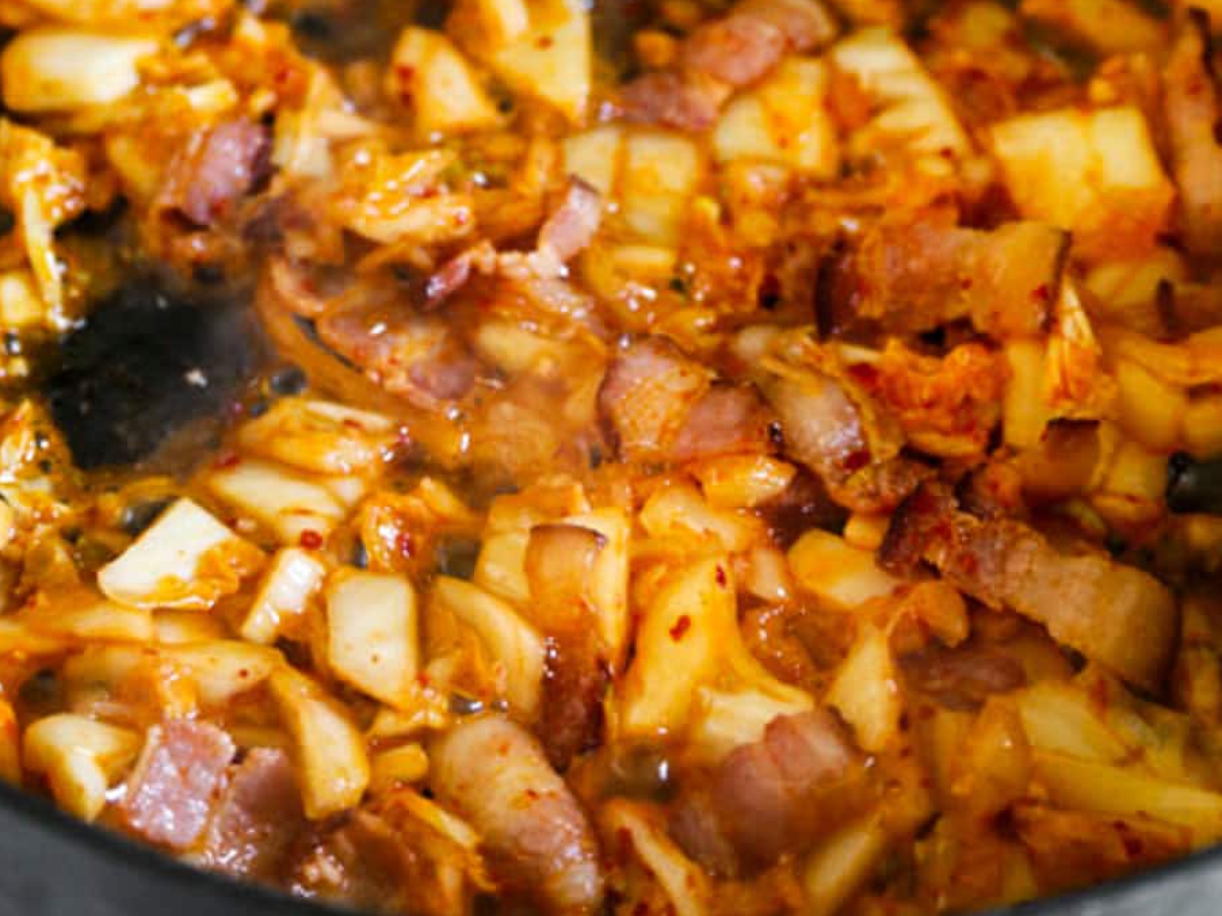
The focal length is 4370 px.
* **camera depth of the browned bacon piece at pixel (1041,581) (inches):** 23.6
